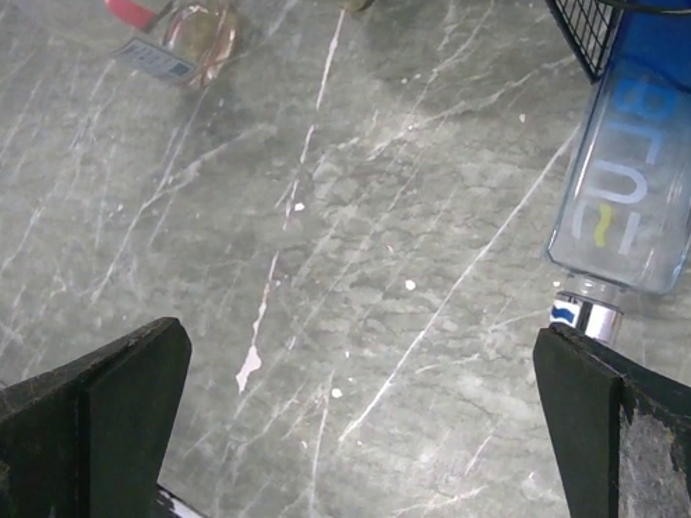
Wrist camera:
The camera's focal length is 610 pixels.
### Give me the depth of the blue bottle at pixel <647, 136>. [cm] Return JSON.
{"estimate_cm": 27.3}

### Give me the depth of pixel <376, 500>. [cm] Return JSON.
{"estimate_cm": 40.7}

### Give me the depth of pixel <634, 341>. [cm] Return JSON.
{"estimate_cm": 33.3}

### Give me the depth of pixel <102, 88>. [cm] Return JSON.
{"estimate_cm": 60.8}

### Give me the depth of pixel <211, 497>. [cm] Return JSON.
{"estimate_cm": 48.3}

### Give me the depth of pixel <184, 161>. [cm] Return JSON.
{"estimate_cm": 53.6}

